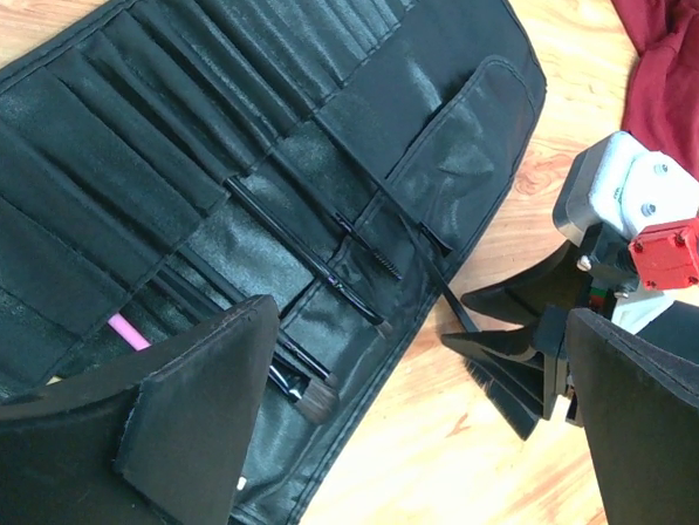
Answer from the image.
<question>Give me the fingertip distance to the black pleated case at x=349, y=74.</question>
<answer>7.1 inches.</answer>
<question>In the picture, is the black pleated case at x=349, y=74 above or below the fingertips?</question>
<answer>Above.</answer>
